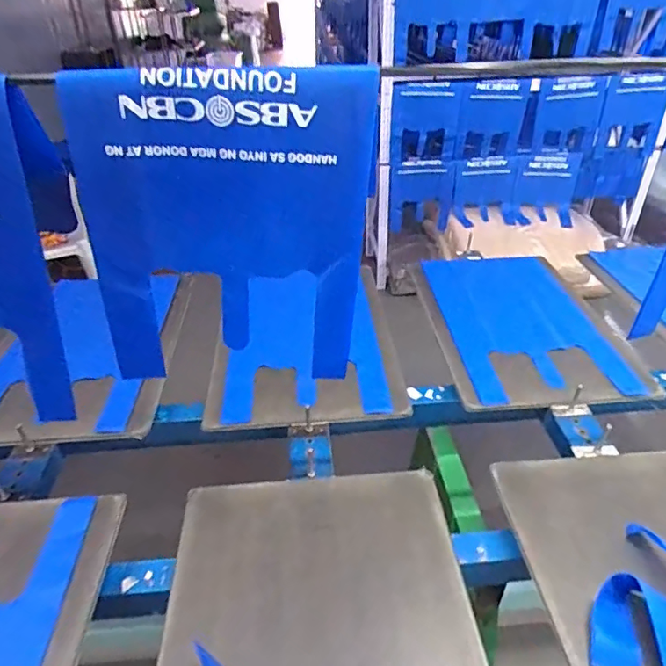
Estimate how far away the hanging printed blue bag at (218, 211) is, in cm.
64.1
